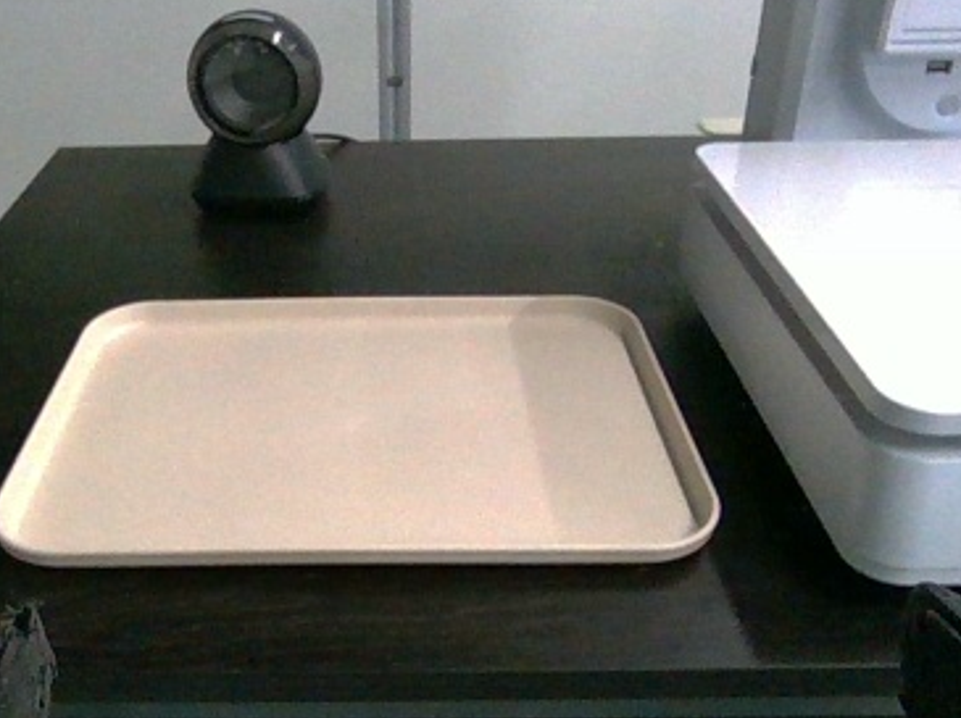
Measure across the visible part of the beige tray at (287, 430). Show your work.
True span: about 30.0 cm
Edge pixels: (29, 432), (685, 428)
Span in the image = sqrt((685 - 29)^2 + (432 - 428)^2) = 656 px
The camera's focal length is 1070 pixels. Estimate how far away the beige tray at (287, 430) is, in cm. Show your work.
Distance from the camera = focal length * true span / span in the image = 1070 * 30.0 / 656 = 48.9 cm
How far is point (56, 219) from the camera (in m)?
0.752
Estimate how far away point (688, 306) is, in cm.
61.1
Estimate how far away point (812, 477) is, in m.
0.419
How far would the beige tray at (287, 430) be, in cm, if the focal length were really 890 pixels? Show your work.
Distance from the camera = focal length * true span / span in the image = 890 * 30.0 / 656 = 40.7 cm
